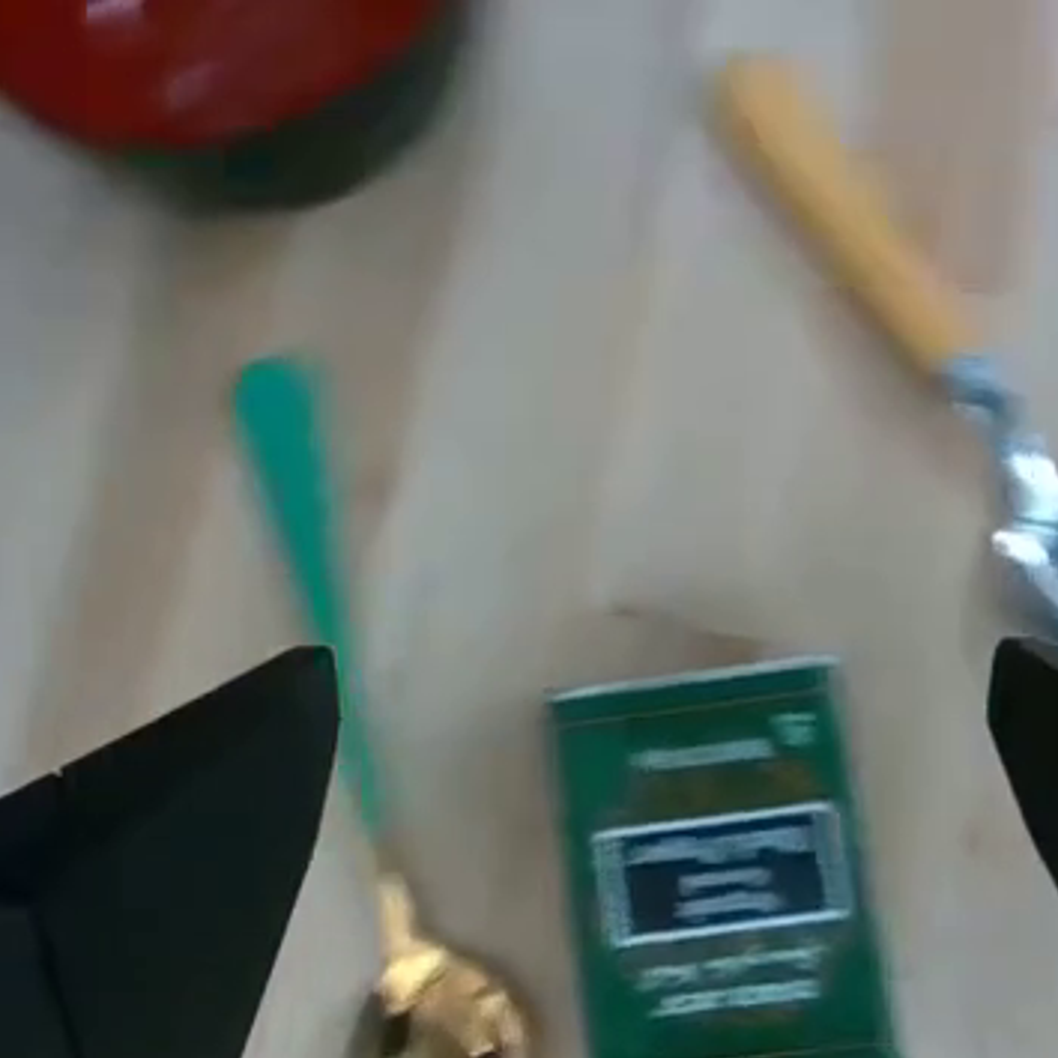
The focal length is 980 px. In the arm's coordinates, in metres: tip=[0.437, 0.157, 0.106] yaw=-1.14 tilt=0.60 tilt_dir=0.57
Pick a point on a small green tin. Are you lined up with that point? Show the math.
Small green tin: at (715, 868)
Spot straight below the gripper: (691, 728)
Error right in the picture: about 0.005 m
Error up in the picture: about -0.025 m
Picture right, in the arm's axes = (cos(yaw), sin(yaw)) = (cos(-1.14), sin(-1.14)) = (0.418, -0.909)
Picture up, in the arm's axes = (-sin(yaw), cos(yaw)) = (0.909, 0.418)
Move = error right * picture right + error up * picture up = 0.005 * (0.418, -0.909) + (-0.025) * (0.909, 0.418) = (-0.021, -0.015) m
New position = tip + move = (0.437, 0.157) + (-0.021, -0.015) = (0.416, 0.142) m
Length of the move = sqrt((-0.021)^2 + (-0.015)^2) = 0.026 m
Lined up (within 0.02 m)? 0.026 >= 0.02, so no
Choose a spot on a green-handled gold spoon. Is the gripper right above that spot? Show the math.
Green-handled gold spoon: at (443, 1026)
Spot straight below the gripper: (691, 728)
Error right in the picture: about -0.050 m
Error up in the picture: about -0.058 m
Picture right, in the arm's axes = (cos(yaw), sin(yaw)) = (cos(-1.14), sin(-1.14)) = (0.418, -0.909)
Picture up, in the arm's axes = (-sin(yaw), cos(yaw)) = (0.909, 0.418)
Move = error right * picture right + error up * picture up = -0.050 * (0.418, -0.909) + (-0.058) * (0.909, 0.418) = (-0.074, 0.021) m
New position = tip + move = (0.437, 0.157) + (-0.074, 0.021) = (0.363, 0.178) m
Length of the move = sqrt((-0.074)^2 + 0.021^2) = 0.077 m
Lined up (within 0.02 m)? 0.077 >= 0.02, so no
